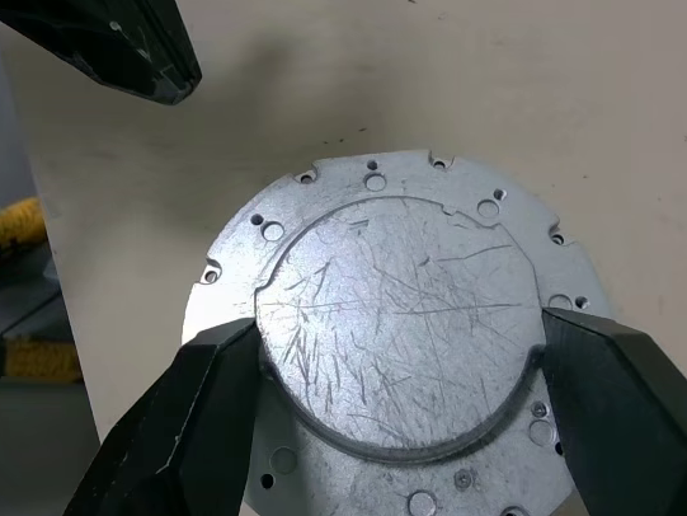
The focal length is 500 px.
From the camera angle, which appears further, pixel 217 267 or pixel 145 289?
pixel 145 289

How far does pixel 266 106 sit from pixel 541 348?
126 mm

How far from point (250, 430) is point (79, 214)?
0.112 meters

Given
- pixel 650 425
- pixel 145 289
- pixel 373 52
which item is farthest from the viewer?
pixel 373 52

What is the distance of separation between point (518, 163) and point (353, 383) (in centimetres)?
10.7

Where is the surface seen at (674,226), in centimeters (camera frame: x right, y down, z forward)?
(10.4, -1.0, 15.5)

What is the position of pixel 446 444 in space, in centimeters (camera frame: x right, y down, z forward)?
(1.9, 3.3, 8.8)

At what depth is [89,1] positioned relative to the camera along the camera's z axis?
101 mm

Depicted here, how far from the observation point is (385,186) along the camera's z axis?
0.112m

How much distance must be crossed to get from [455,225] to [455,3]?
12.7cm

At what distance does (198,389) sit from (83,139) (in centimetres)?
14.0

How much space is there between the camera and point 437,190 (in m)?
0.111

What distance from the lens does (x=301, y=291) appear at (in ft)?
0.333

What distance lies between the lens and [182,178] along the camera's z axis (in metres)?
0.167

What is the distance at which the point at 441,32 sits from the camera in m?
0.187

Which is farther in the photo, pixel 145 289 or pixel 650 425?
pixel 145 289

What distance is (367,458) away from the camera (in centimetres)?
8.9

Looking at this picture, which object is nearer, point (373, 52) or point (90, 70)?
point (90, 70)

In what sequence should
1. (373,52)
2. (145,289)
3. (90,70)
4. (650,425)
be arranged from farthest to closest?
1. (373,52)
2. (145,289)
3. (90,70)
4. (650,425)

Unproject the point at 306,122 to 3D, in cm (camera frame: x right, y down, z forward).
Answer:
(-1.2, -4.6, 17.4)

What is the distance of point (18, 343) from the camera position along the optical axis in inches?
31.17

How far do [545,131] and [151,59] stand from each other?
4.95 inches

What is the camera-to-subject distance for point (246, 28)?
0.624ft
